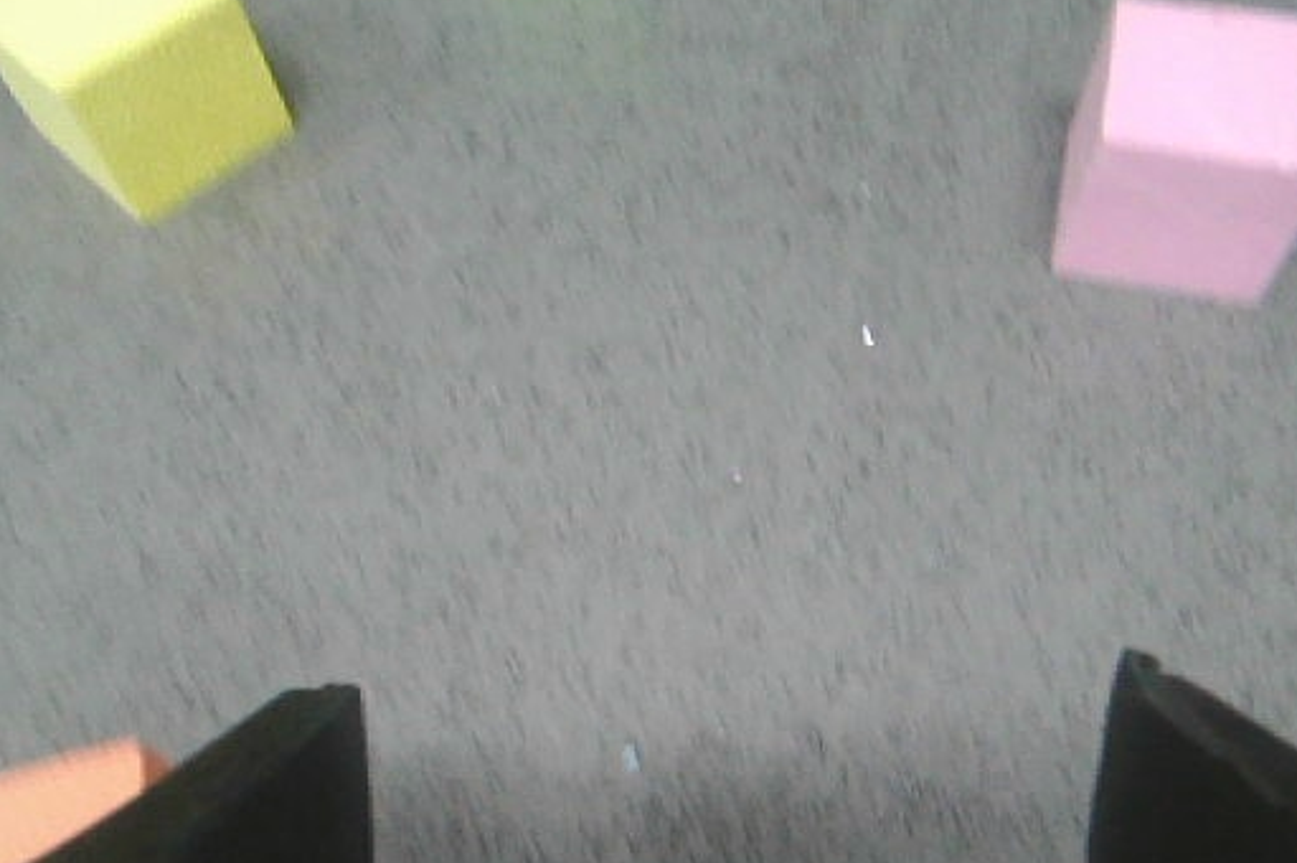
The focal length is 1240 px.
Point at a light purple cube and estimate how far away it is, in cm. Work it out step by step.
Position in the image: (1201, 161)
Edge pixels: (1186, 293), (1221, 6)
Size in pixels = sqrt((1221 - 1186)^2 + (293 - 6)^2) = 289 px
Actual size ≈ 8.1 cm
Depth = focal length * actual size / size in pixels = 1240 * 8.1 / 289 = 34.8 cm
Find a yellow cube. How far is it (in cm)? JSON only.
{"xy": [120, 39], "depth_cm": 35.8}
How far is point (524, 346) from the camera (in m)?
0.375
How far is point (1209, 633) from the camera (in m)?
0.328
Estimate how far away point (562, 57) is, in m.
0.436
